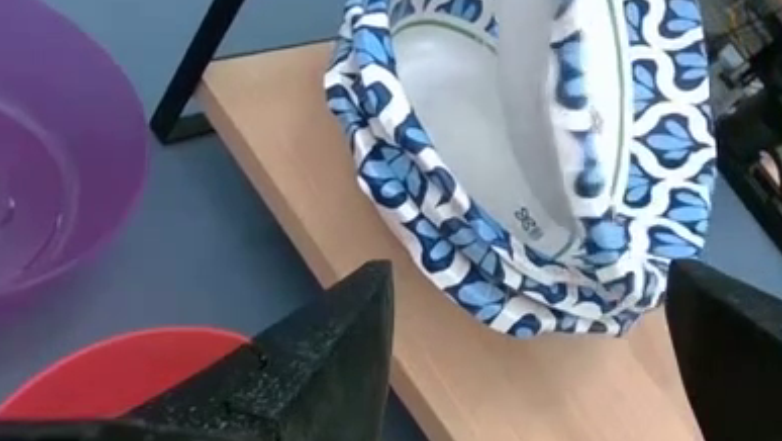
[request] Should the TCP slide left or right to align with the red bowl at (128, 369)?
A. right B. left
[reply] B. left
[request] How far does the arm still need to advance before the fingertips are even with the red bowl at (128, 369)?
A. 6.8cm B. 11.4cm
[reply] A. 6.8cm
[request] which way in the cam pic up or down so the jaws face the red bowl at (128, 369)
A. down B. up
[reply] A. down
